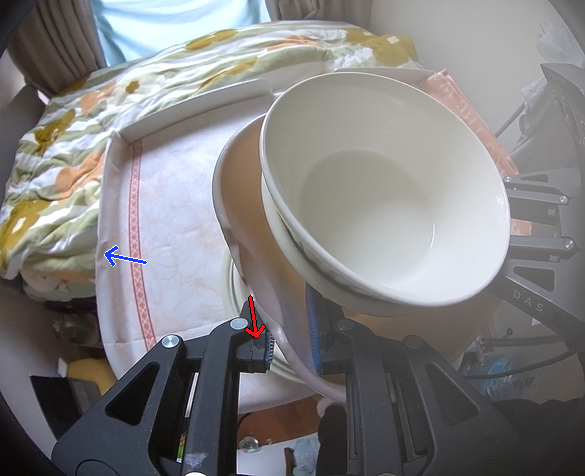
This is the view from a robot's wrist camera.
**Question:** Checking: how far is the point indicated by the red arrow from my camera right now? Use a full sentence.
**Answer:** The z-distance from the camera to the point indicated by the red arrow is 7.5 cm.

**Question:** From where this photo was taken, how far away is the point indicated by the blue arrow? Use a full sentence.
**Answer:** The distance from the camera to the point indicated by the blue arrow is 20.3 cm.

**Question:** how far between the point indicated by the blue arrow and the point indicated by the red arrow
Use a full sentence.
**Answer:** The direct distance between the point indicated by the blue arrow and the point indicated by the red arrow works out to 24.9 cm.

